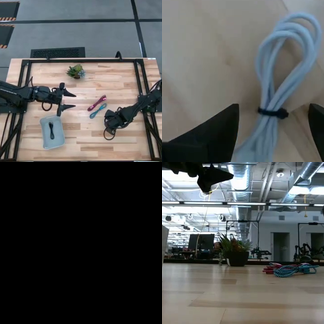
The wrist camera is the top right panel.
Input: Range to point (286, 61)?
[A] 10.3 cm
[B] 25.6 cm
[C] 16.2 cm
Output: A
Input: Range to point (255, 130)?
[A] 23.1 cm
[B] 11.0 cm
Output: B
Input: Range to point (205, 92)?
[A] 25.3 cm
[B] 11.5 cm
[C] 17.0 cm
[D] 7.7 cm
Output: B
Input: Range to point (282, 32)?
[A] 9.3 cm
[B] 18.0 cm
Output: A
